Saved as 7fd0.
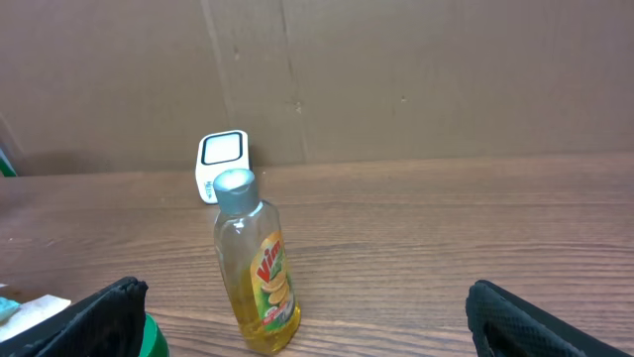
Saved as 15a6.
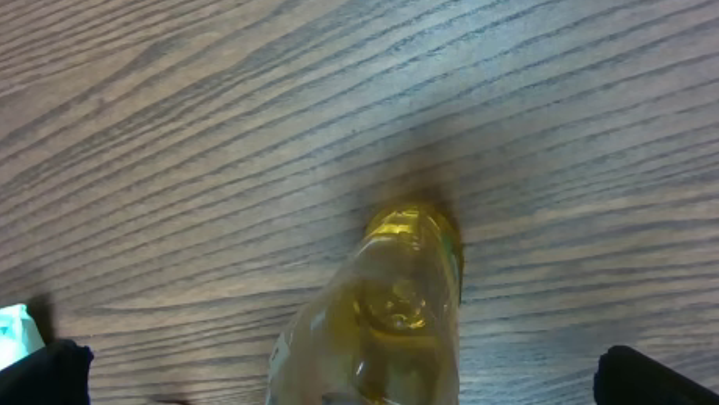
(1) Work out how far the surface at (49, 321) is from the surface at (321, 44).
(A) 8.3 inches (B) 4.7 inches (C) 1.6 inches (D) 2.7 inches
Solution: A
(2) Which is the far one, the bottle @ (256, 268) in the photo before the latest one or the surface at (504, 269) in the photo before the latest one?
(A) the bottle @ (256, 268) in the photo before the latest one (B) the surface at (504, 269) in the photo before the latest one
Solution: B
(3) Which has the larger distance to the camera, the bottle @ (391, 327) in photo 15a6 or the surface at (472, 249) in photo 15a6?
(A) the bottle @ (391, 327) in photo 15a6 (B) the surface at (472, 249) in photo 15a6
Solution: B
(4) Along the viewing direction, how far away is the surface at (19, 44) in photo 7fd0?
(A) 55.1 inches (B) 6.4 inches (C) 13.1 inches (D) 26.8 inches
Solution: D
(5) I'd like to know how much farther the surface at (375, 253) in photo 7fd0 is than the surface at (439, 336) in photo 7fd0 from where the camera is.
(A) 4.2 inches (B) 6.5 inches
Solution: A
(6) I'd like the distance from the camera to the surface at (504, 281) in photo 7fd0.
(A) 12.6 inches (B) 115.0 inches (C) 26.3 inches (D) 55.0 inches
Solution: A
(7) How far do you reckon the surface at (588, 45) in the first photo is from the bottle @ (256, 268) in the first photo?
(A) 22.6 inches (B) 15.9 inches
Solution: A
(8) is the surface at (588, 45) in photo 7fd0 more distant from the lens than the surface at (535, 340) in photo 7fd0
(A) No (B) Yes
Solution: B
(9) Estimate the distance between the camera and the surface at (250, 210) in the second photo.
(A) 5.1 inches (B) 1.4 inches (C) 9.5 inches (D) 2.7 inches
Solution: C
